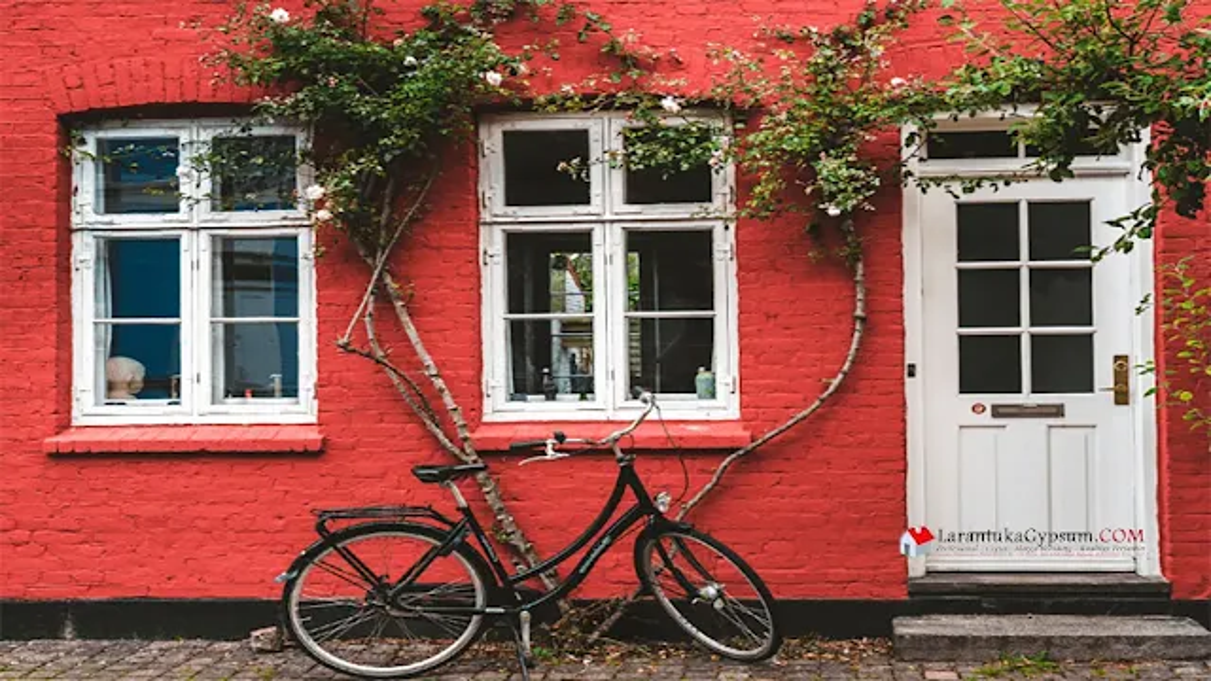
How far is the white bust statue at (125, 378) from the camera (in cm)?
701.6
